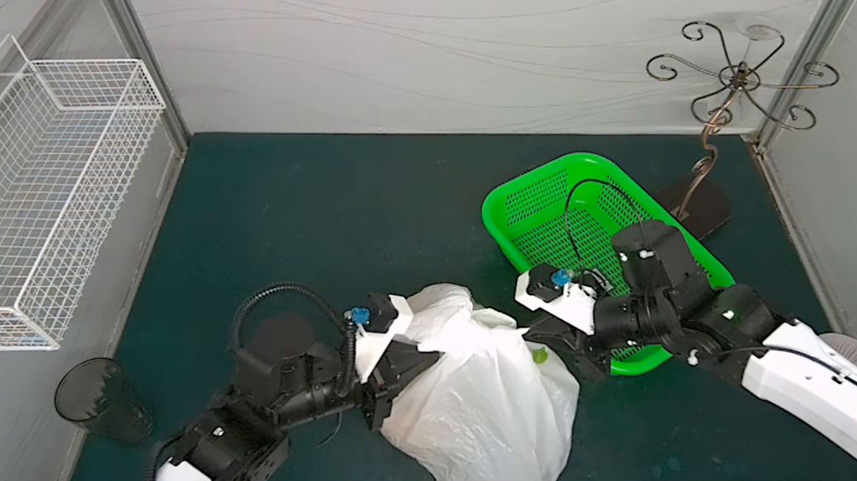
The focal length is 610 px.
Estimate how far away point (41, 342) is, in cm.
59.5
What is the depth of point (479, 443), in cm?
74.5
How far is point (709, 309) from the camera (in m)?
0.571
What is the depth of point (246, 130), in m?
1.253
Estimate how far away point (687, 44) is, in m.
0.925
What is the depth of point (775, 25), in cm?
93.0
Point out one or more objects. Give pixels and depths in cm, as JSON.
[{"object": "bronze ornate hook stand", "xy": [697, 203], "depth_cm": 107.2}]
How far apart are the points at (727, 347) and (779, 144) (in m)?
0.867
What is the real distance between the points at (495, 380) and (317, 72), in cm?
69.5
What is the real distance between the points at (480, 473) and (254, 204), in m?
0.639
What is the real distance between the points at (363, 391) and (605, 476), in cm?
39.4
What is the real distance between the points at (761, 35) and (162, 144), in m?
1.097
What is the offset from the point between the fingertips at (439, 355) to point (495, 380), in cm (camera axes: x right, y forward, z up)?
6.4, -2.2, -2.3
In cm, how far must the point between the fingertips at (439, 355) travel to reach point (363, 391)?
10.5
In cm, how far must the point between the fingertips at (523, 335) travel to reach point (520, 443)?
12.6
